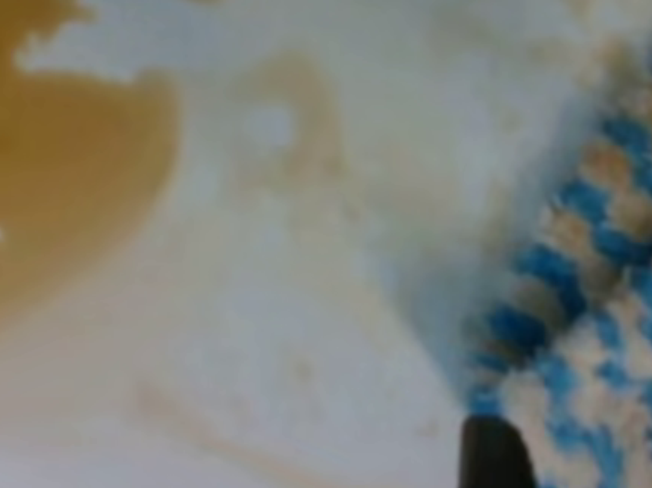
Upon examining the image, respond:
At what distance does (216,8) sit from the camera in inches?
7.58

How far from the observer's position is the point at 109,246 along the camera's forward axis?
7.88 inches

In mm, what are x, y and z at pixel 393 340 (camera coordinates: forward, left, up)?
(200, -15, -21)

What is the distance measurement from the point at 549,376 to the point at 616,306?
0.020 metres

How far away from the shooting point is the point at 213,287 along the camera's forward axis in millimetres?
200

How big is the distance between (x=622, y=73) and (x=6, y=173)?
131mm

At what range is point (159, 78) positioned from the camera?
0.640ft

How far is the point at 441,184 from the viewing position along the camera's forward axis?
195mm

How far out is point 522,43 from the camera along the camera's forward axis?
0.192 meters

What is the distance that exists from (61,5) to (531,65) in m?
0.099

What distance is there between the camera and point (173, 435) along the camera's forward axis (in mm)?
206

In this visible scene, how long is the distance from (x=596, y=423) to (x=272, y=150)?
0.089 meters

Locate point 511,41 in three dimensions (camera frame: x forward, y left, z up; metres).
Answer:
(0.192, -0.039, 0.042)

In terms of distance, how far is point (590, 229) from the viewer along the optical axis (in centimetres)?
19.4

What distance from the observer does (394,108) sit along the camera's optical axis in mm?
195

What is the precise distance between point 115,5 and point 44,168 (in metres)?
0.038

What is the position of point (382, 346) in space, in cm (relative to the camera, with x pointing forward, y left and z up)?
(20.0, -1.2, -2.2)

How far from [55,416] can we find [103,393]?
0.48 inches
